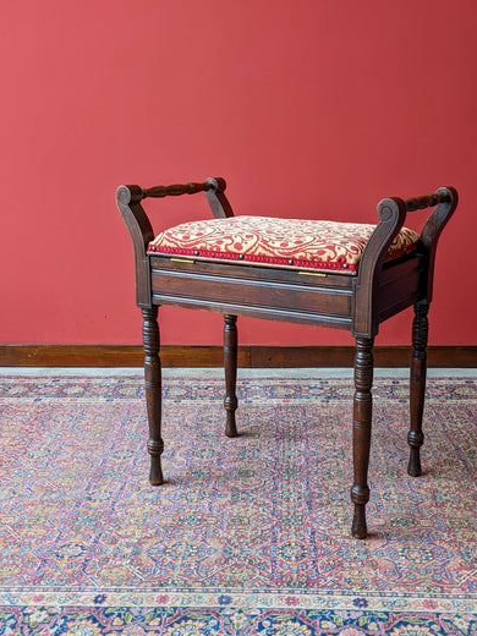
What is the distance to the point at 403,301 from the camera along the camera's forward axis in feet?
6.66

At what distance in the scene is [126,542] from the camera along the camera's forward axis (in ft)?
6.26

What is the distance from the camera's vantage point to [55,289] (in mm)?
3340

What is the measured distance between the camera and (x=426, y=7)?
3.04 metres

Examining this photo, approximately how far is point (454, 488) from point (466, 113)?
1625 millimetres

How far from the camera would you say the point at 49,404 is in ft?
9.52

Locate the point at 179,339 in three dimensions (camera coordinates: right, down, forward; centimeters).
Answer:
(-25, 9, 336)

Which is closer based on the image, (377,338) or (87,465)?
(87,465)

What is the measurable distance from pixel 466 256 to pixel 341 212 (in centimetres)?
54

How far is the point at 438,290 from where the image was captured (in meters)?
3.22

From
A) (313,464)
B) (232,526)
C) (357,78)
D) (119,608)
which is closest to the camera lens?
(119,608)

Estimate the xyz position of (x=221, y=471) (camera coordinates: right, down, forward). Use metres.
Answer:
(-0.05, 0.45, 2.30)

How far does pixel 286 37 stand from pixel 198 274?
4.82 feet

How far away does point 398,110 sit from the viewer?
3.11 meters

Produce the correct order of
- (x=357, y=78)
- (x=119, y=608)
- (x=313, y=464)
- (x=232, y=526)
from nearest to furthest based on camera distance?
(x=119, y=608) → (x=232, y=526) → (x=313, y=464) → (x=357, y=78)

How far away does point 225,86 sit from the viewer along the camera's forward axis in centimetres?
315

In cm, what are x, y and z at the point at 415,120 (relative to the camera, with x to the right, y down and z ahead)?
(70, -78, 312)

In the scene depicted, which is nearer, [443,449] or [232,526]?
[232,526]

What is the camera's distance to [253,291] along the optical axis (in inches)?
76.7

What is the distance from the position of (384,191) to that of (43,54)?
1.45m

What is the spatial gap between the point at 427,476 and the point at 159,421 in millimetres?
791

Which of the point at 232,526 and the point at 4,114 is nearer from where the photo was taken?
the point at 232,526

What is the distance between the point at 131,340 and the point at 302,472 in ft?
4.27
